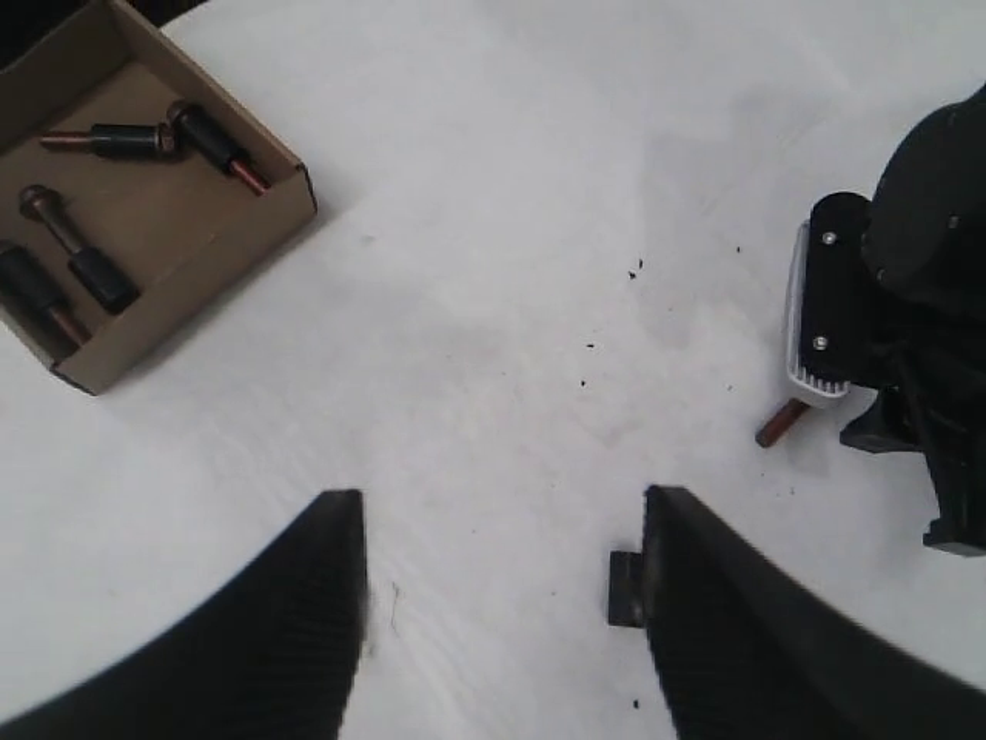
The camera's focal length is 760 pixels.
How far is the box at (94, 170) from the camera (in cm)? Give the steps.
Real span ≈ 15.2 cm
Edges: (9, 66), (204, 305)
Span in pixels = sqrt((204 - 9)^2 + (305 - 66)^2) = 308 px
Distance = focal length * real span / span in pixels = 760 * 15.2 / 308 = 37.5 cm
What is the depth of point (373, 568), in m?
0.366
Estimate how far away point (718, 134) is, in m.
0.459
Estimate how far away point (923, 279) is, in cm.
24.5
